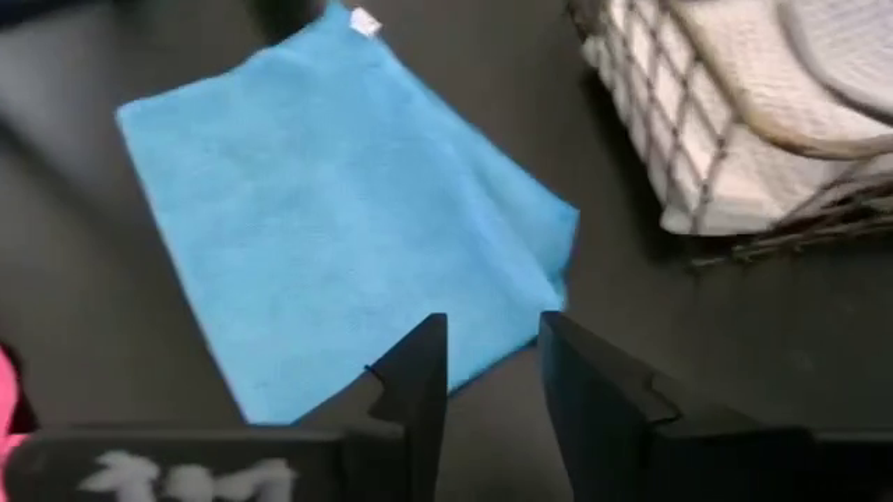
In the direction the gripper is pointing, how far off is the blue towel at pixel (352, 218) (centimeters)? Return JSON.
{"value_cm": 16.6}
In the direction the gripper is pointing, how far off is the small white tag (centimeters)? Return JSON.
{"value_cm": 30.2}
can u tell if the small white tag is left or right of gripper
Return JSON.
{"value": "left"}
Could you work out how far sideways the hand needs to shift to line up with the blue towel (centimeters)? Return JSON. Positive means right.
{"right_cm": -6.8}
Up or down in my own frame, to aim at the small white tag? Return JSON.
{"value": "up"}
